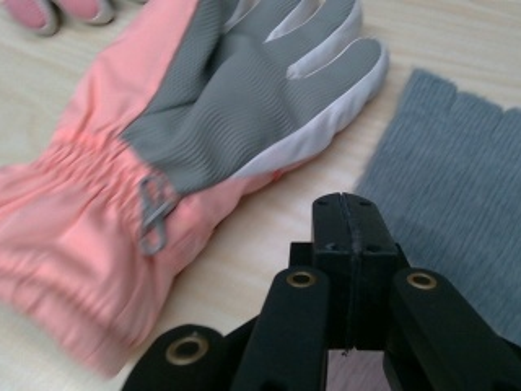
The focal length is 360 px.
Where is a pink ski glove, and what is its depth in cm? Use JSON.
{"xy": [163, 153], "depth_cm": 13.0}
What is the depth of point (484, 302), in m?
0.139
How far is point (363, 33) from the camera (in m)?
0.210
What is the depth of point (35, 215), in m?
0.114
